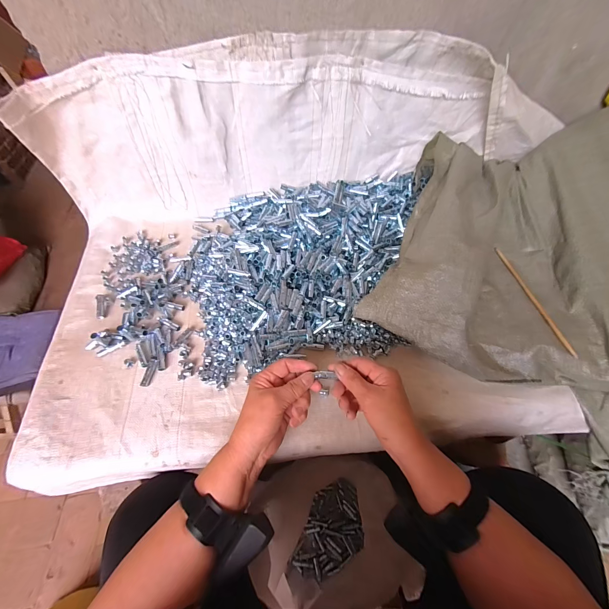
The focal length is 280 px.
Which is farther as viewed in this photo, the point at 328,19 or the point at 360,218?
the point at 360,218

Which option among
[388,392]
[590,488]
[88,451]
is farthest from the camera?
[590,488]

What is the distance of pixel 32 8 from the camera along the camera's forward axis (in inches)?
15.09

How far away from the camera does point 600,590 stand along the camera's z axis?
12.13 inches

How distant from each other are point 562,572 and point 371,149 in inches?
26.42

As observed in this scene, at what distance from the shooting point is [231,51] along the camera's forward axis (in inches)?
16.82

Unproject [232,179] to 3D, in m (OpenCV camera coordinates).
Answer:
(-0.158, -0.271, 0.601)

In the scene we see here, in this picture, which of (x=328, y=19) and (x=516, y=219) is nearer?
(x=328, y=19)

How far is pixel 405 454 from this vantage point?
0.303m

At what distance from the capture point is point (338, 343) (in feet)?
1.556

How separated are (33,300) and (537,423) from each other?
2.078 m

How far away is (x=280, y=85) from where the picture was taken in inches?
18.22

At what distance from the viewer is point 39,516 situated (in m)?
0.762

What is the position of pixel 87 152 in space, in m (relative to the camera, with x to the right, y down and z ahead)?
(-0.420, -0.293, 0.534)

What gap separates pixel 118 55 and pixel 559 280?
0.804m

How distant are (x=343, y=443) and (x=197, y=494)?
0.205 meters

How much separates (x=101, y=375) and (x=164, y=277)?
20.6 centimetres

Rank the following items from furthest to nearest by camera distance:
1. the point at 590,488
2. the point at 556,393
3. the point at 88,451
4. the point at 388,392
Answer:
the point at 590,488
the point at 556,393
the point at 88,451
the point at 388,392

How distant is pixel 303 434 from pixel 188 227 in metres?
0.508

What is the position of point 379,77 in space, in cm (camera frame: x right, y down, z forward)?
(12.9, -39.2, 47.7)

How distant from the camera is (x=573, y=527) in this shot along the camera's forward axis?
343mm

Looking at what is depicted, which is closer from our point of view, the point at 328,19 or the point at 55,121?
the point at 328,19

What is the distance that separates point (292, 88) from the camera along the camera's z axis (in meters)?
0.470
